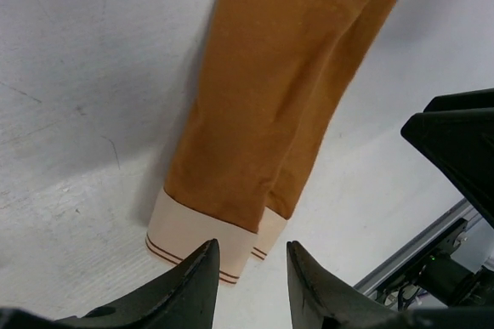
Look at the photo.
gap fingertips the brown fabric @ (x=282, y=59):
0.102 metres.
